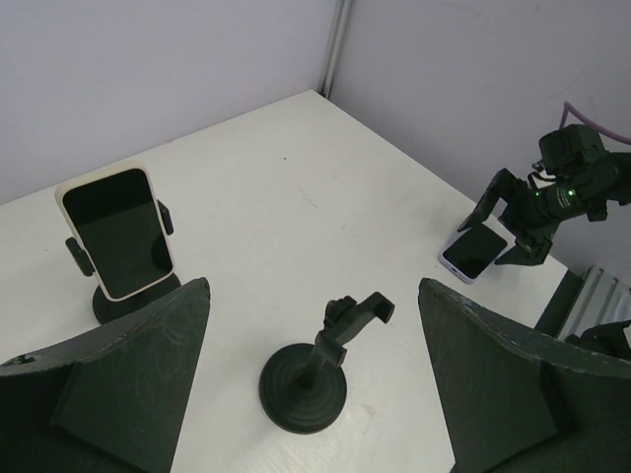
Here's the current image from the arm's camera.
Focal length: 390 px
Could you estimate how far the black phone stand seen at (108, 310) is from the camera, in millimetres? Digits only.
493
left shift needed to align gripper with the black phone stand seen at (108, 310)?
Yes
